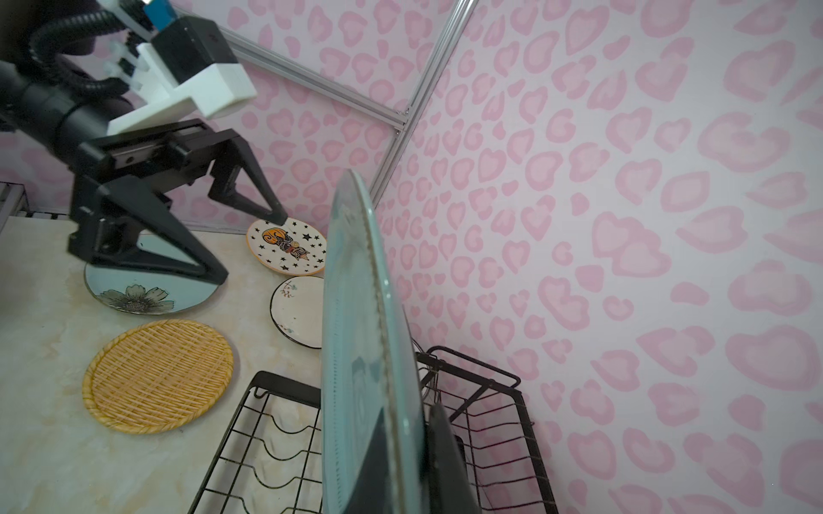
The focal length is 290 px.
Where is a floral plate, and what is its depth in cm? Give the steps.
Location: (295, 306)
Edge pixels: (295, 342), (297, 276)
Size in pixels = √((297 − 295)² + (342 − 276)²) = 66 px
Real size ≈ 16.0 cm
Depth = focal length × real size ÷ size in pixels = 290 × 16.0 ÷ 66 = 70.3 cm
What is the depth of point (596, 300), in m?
0.483
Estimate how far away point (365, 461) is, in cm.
7.0
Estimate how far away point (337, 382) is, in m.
0.190
